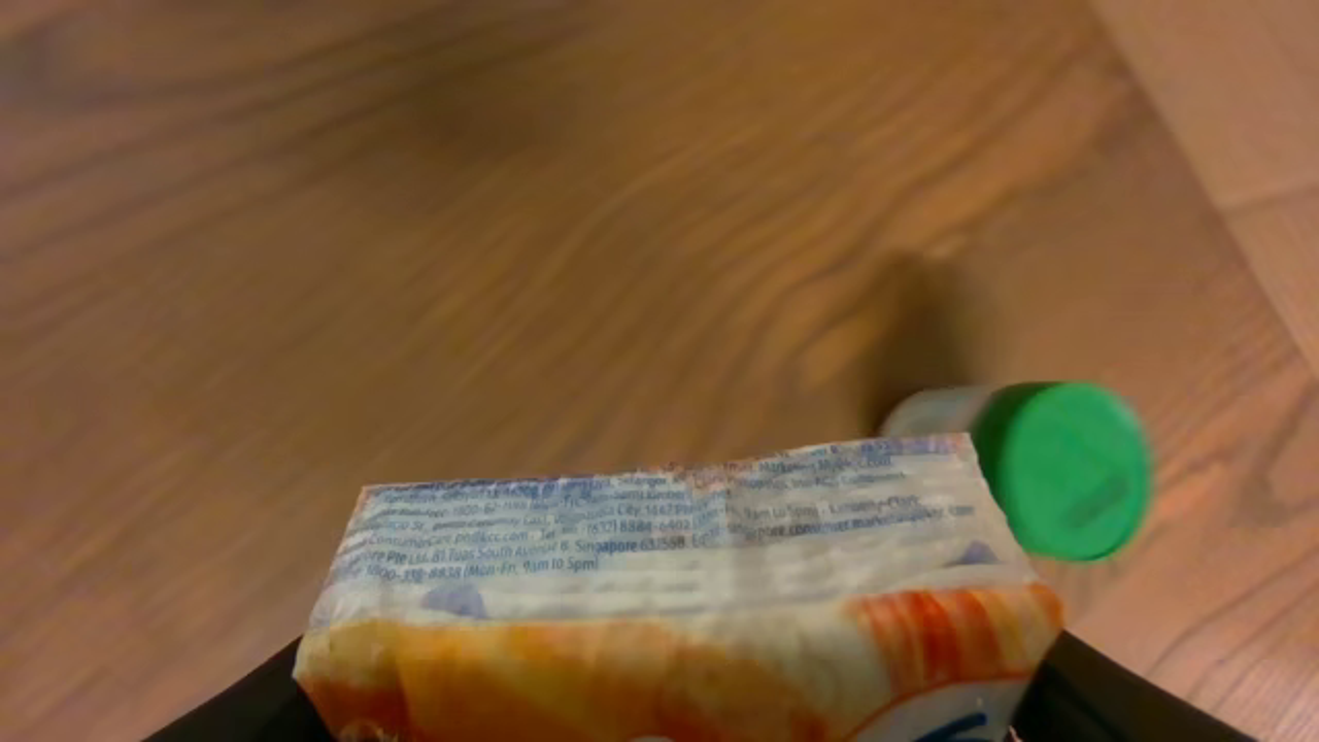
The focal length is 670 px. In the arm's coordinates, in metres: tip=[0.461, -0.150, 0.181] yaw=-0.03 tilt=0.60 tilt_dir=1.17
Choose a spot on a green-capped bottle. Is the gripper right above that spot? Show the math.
Green-capped bottle: pixel (1062, 464)
Where the gripper would land: (652, 613)
Gap right in the picture: about 0.184 m
Gap up in the picture: about 0.020 m
Picture right, in the arm's axes = (cos(yaw), sin(yaw)) = (cos(-0.03), sin(-0.03)) = (1.000, -0.030)
Picture up, in the arm's axes = (-sin(yaw), cos(yaw)) = (0.030, 1.000)
Move = gap right * picture right + gap up * picture up = 0.184 * (1.000, -0.030) + 0.020 * (0.030, 1.000) = (0.185, 0.014) m
Target = tip + move = (0.461, -0.150) + (0.185, 0.014) = (0.646, -0.136) m
Distance to move = sqrt(0.185^2 + 0.014^2) = 0.186 m
Lined up (within 0.02 m)? 0.186 >= 0.02, so no
